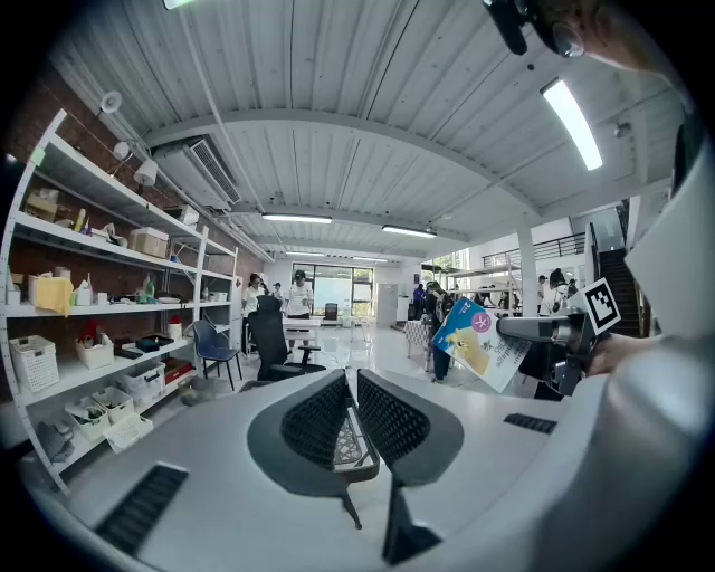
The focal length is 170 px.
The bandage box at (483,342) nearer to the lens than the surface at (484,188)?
yes
